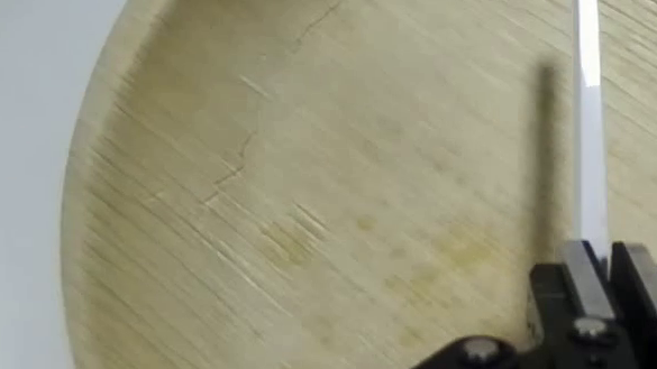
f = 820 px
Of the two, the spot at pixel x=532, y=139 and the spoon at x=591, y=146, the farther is the spot at pixel x=532, y=139.
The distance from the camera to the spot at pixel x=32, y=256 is 10.1 inches.
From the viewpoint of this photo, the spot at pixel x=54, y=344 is 10.0 inches away.
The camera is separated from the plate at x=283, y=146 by 8.8 inches.
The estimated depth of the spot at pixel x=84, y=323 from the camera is 8.5 inches.
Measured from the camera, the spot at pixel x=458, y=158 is 8.5 inches away.
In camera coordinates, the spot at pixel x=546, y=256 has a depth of 8.2 inches.
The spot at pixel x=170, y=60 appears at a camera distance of 8.4 inches.
